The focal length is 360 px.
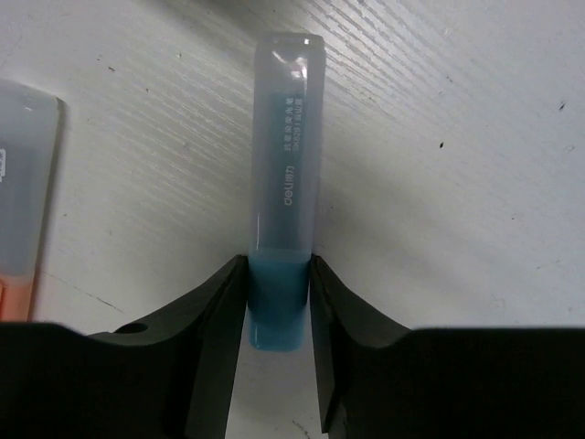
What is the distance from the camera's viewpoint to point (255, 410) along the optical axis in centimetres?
17.6

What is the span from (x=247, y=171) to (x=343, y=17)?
0.206 feet

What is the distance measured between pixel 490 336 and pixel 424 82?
0.11 metres

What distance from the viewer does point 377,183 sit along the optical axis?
138mm

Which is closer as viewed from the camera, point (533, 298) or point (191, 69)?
point (191, 69)

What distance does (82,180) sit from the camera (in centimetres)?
13.9

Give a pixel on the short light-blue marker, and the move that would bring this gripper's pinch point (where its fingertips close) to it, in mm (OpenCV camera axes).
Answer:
(285, 229), offset (4, -15, -17)

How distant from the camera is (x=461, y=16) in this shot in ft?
0.39

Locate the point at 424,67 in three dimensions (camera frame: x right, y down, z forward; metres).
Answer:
(0.046, -0.055, 0.124)

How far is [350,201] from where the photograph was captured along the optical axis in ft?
0.46

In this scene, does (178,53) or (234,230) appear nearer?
(178,53)

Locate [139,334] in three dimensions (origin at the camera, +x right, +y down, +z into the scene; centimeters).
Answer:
(-3.0, 2.1, 6.9)

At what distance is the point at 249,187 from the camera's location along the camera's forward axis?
5.48 inches

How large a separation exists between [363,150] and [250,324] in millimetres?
83

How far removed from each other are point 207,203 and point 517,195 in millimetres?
122

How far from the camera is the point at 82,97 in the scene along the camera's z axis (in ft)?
0.42

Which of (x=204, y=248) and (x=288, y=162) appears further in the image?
(x=204, y=248)

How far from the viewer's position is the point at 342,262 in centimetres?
14.9
